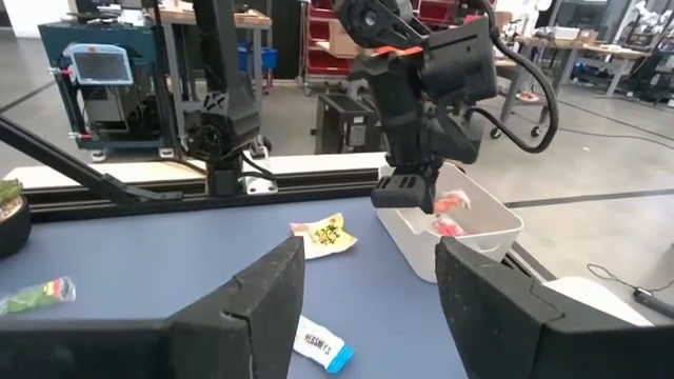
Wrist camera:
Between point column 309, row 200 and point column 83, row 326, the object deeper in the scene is point column 309, row 200.
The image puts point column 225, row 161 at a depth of 514 millimeters.
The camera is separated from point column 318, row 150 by 2603 millimeters.
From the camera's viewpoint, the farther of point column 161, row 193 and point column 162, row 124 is point column 162, row 124.
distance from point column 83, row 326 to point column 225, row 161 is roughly 505 millimeters
